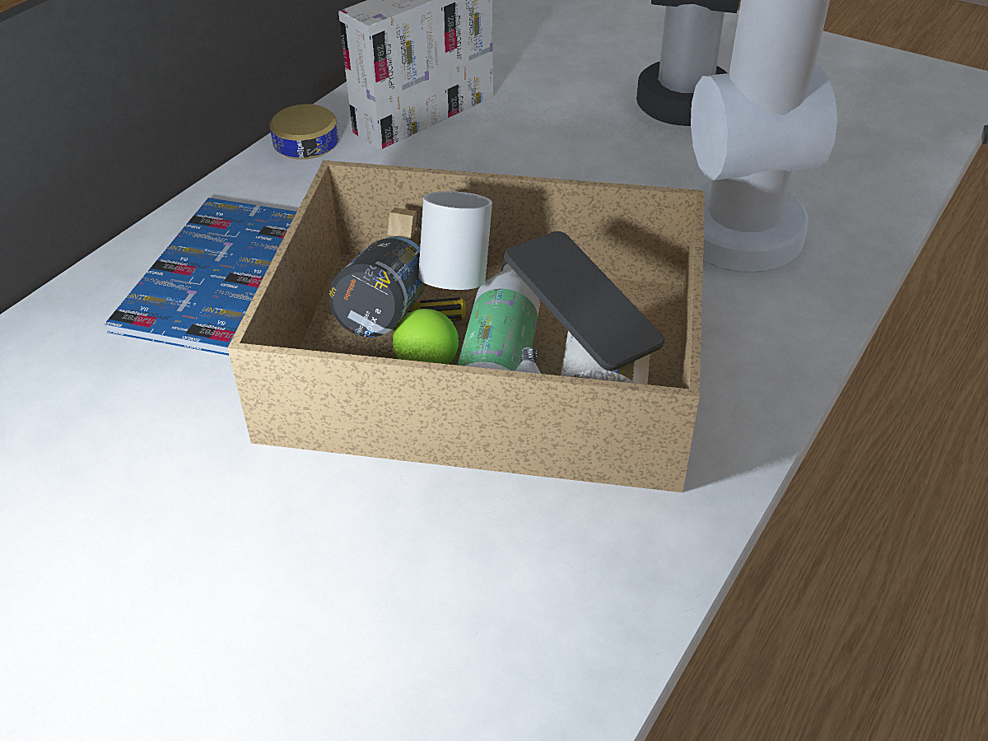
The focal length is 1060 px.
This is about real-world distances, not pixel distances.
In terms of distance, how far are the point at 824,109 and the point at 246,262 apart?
633 millimetres

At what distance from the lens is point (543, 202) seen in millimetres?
1107

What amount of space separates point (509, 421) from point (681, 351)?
236mm

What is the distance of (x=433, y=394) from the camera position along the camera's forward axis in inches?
35.75

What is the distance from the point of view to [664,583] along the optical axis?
87.3 cm

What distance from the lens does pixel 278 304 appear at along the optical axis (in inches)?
39.58

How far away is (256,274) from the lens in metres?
1.157

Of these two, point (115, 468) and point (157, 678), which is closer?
point (157, 678)

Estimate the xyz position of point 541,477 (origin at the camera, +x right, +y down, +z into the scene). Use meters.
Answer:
(0.043, 0.096, 0.958)

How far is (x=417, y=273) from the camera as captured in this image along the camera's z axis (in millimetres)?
1055

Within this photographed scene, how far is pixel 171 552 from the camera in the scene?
90.1cm

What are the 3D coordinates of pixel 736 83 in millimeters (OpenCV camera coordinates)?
(244, -288, 1067)

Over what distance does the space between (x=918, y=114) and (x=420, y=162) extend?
26.26 inches

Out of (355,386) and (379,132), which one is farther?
(379,132)

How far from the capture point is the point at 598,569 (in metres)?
0.884

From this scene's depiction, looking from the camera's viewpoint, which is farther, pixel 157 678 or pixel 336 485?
pixel 336 485

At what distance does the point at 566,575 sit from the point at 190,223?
63.7 centimetres
